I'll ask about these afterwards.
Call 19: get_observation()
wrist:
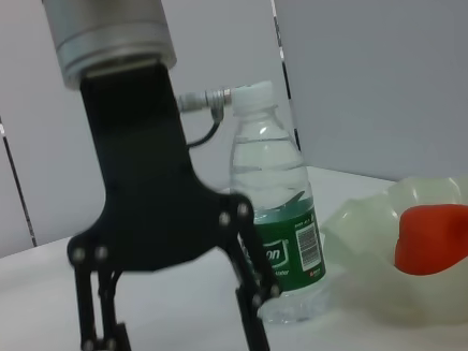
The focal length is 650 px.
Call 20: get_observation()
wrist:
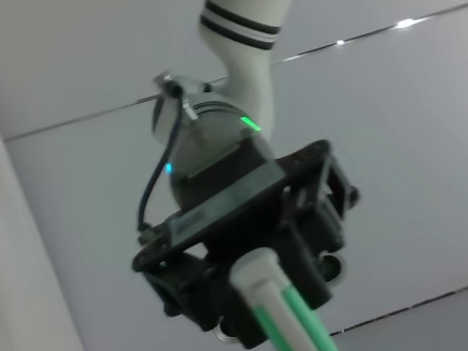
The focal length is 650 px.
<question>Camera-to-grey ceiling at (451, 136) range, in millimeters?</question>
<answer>~923 millimetres</answer>
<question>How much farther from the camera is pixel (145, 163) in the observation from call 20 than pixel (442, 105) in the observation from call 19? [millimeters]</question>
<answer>146 millimetres</answer>
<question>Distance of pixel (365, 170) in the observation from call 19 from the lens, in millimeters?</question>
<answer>~867 millimetres</answer>
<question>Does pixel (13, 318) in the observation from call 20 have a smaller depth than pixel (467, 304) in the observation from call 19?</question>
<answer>nope</answer>
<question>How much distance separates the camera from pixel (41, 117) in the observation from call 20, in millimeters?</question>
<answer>~815 millimetres</answer>
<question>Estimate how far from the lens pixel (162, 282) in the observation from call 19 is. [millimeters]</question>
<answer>~623 millimetres</answer>
